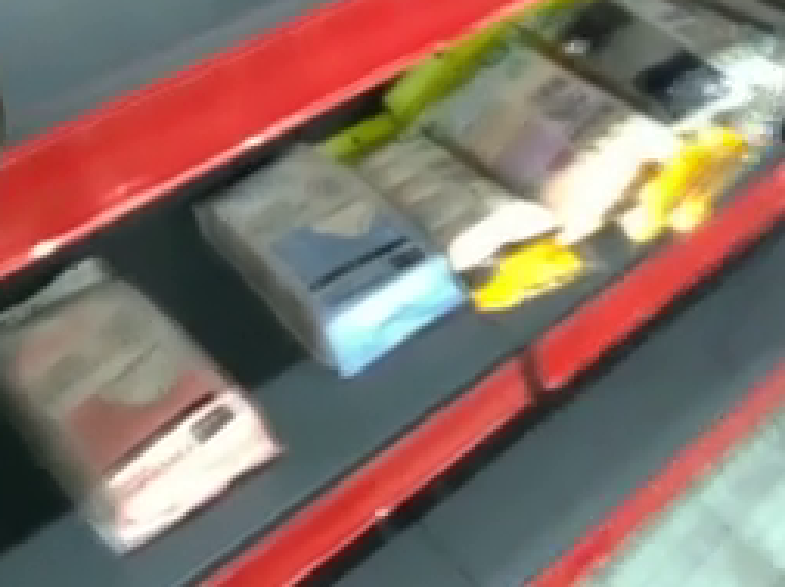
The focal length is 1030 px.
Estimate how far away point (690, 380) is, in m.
1.249
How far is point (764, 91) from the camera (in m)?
0.902
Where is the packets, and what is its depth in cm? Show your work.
Pixel: (358, 246)
Edge pixels: (275, 306), (389, 201)
Span in the image = √((389 - 275)² + (306 - 201)²) = 155 px
True span ≈ 13.0 cm
Distance = focal length · true span / span in the image = 1030 · 13.0 / 155 = 86.4 cm
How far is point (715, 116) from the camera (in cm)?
88.0
